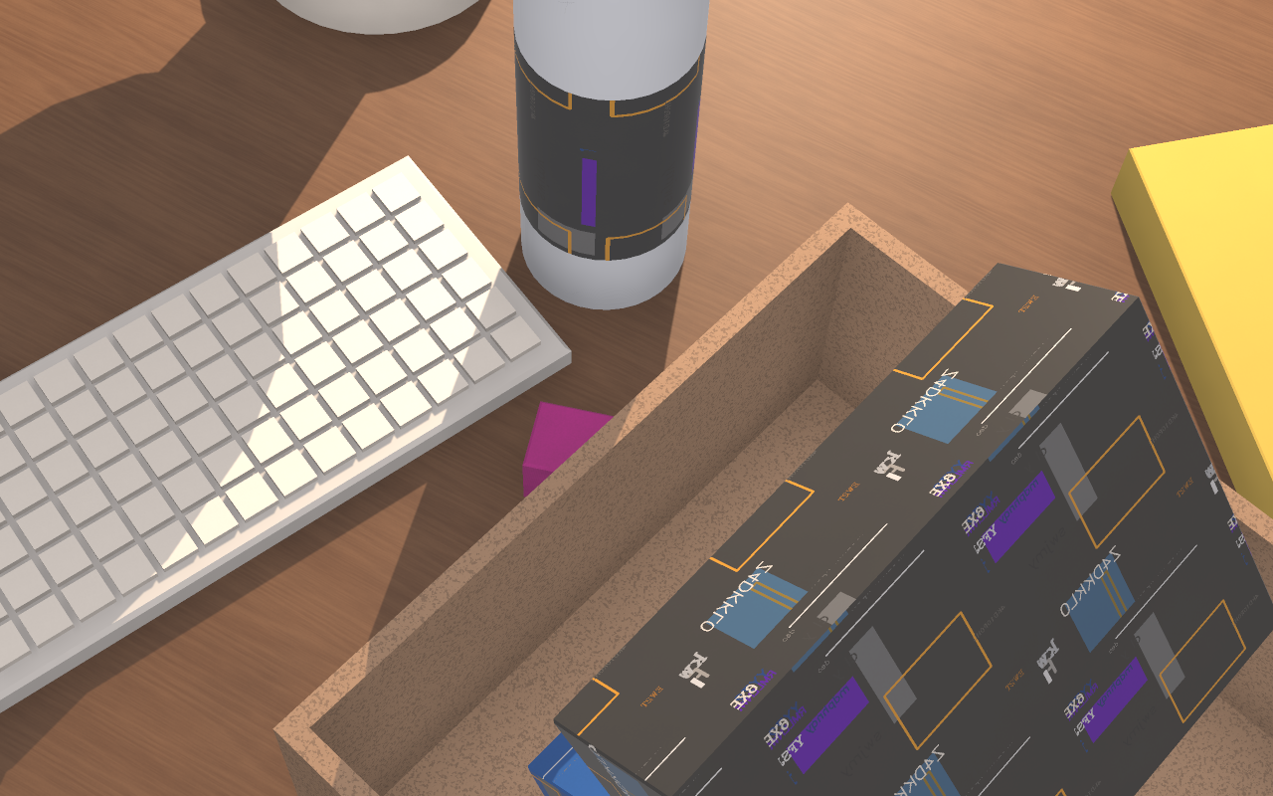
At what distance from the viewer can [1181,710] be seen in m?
0.661

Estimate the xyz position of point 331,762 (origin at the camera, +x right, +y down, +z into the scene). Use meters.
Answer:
(-0.101, 0.121, 0.647)

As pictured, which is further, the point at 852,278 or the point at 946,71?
the point at 946,71

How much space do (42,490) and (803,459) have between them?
12.59 inches

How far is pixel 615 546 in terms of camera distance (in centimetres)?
78.9

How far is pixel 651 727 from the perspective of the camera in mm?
562

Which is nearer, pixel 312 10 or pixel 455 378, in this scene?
pixel 455 378

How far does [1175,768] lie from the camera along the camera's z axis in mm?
778

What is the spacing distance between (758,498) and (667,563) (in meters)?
0.050

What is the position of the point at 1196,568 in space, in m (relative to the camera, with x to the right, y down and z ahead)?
(0.186, 0.057, 0.648)

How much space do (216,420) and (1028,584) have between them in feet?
1.237

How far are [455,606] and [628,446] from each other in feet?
0.291

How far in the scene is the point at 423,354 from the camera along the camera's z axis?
84.6 cm

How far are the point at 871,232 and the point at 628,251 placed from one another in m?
0.125

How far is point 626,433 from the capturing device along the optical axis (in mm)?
713

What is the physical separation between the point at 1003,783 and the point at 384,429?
325 millimetres

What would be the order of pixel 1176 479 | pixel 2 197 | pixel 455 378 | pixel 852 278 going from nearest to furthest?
1. pixel 1176 479
2. pixel 852 278
3. pixel 455 378
4. pixel 2 197

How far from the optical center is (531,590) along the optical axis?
0.742 m

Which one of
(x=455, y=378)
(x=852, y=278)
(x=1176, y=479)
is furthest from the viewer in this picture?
(x=455, y=378)

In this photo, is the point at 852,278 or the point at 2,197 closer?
the point at 852,278

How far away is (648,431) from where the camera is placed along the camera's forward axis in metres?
0.729

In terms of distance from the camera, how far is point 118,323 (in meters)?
0.853

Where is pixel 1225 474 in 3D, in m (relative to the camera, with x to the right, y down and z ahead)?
(0.256, 0.033, 0.849)
